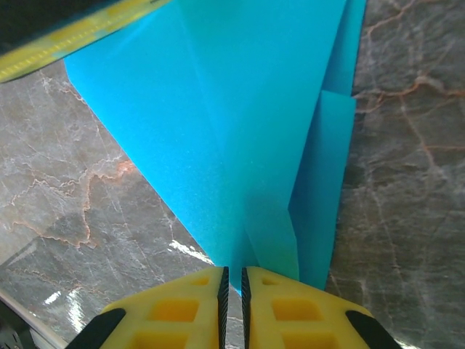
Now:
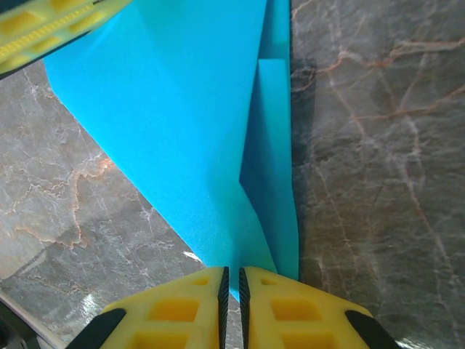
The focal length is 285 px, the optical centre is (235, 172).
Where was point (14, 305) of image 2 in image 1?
[6, 297]
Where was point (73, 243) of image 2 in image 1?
[79, 243]
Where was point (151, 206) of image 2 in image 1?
[172, 213]
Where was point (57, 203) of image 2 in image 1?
[64, 201]
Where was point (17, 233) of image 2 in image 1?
[14, 226]
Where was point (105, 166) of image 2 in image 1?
[125, 169]
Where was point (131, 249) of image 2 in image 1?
[147, 254]
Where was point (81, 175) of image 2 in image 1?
[95, 175]
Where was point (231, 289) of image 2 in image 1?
hidden
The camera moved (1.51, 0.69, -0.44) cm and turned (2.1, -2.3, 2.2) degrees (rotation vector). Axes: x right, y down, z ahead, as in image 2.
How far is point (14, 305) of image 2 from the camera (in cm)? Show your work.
Match in image 1: (6, 297)
Lens distortion: small
With the camera's turn undone = (6, 297) rotated by (-2.1, 2.3, -2.2) degrees = (26, 314)
Parallax in x = 26 - 14 = 12 px
Pixels from centre = 26 - 235 = -209 px
Depth = (focal length * move right - pixels from centre * move ahead) / parallax = (285 * 1.51 - (-209) * (-0.44)) / 12 = (430.35 - 91.96) / 12 = 338.39 / 12 = 28.2 cm
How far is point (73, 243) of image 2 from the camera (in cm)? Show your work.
Match in image 1: (79, 243)
Lens distortion: small
With the camera's turn undone = (79, 243) rotated by (-2.1, 2.3, -2.2) degrees = (95, 258)
Parallax in x = 95 - 73 = 22 px
Pixels from centre = 95 - 235 = -140 px
Depth = (focal length * move right - pixels from centre * move ahead) / parallax = (285 * 1.51 - (-140) * (-0.44)) / 22 = (430.35 - 61.6) / 22 = 368.75 / 22 = 16.8 cm
